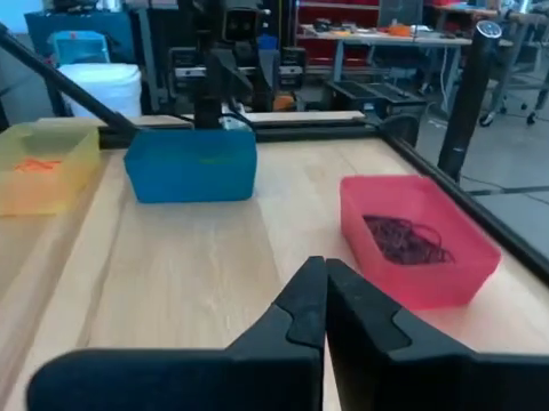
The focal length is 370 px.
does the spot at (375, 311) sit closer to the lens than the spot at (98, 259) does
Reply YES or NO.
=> YES.
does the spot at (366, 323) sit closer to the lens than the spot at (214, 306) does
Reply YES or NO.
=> YES.
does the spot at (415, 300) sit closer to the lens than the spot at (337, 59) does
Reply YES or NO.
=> YES.
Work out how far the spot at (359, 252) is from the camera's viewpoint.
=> Depth: 42.5 centimeters.
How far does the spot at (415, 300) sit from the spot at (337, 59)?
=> ~350.0 centimeters
